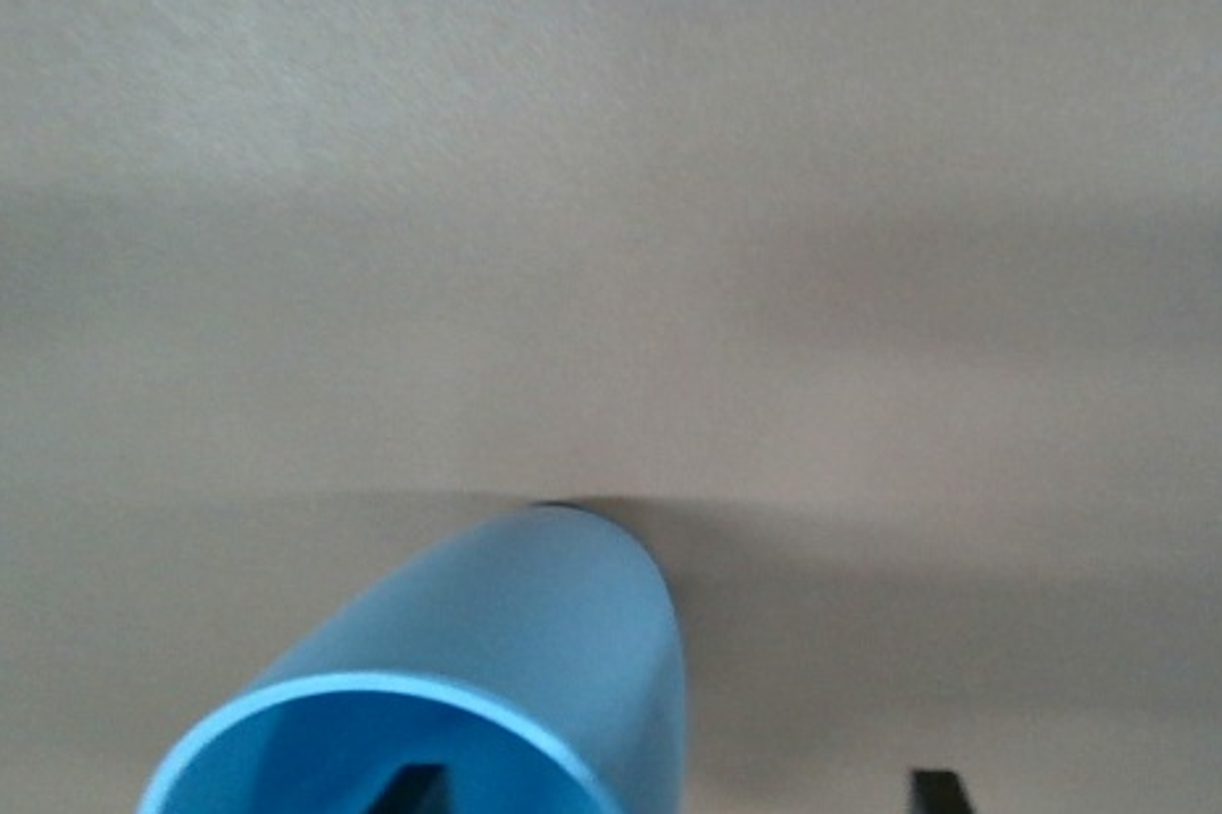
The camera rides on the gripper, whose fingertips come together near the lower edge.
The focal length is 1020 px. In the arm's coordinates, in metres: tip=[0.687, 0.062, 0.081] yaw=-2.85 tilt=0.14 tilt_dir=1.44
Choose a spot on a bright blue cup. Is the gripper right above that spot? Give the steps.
Bright blue cup: at (517, 659)
Where the gripper would land: (687, 812)
Error right in the image: about -0.023 m
Error up in the image: about 0.033 m
Image right, in the arm's axes = (cos(yaw), sin(yaw)) = (cos(-2.85), sin(-2.85)) = (-0.958, -0.287)
Image up, in the arm's axes = (-sin(yaw), cos(yaw)) = (0.287, -0.958)
Move = error right * image right + error up * image up = -0.023 * (-0.958, -0.287) + 0.033 * (0.287, -0.958) = (0.032, -0.025) m
Goal = tip + move = (0.687, 0.062) + (0.032, -0.025) = (0.719, 0.037) m
Distance to move = sqrt(0.032^2 + (-0.025)^2) = 0.041 m
Lined up (within 0.02 m)? 0.041 >= 0.02, so no
